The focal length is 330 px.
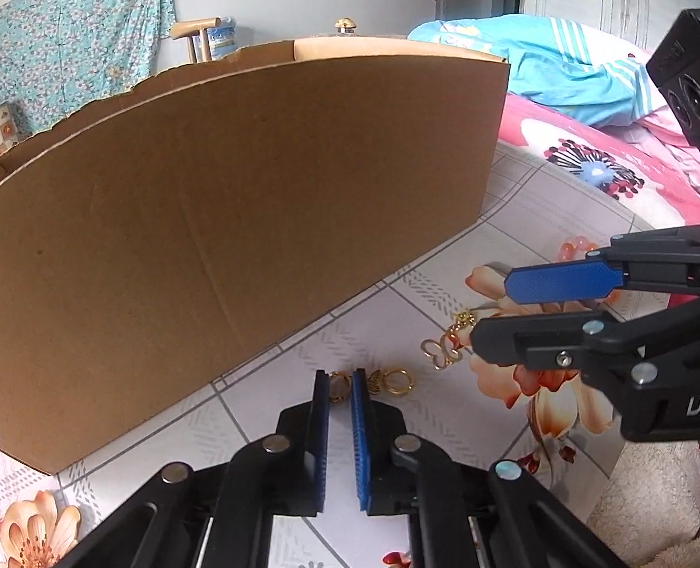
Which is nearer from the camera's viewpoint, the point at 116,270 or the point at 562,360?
the point at 116,270

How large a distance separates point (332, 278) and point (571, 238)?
0.604ft

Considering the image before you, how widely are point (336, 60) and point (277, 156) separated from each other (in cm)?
3.7

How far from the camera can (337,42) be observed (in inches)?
8.72

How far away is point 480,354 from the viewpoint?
131mm

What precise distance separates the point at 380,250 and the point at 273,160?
3.36 inches

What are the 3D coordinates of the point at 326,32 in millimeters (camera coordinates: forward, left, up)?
(1949, 153, 1966)

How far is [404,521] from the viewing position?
0.323 ft

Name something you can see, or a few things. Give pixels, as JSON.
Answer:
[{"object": "small gold ring", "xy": [338, 387]}]

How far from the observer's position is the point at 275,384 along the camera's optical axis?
0.142 m

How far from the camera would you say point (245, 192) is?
0.314 feet

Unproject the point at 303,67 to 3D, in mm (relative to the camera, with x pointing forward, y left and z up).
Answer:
(80, 13, 64)

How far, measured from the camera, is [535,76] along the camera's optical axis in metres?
0.494

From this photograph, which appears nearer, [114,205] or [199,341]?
[114,205]

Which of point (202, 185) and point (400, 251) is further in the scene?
point (400, 251)

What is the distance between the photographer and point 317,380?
0.119m

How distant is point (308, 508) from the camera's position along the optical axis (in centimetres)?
6.4

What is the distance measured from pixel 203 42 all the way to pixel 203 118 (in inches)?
42.70
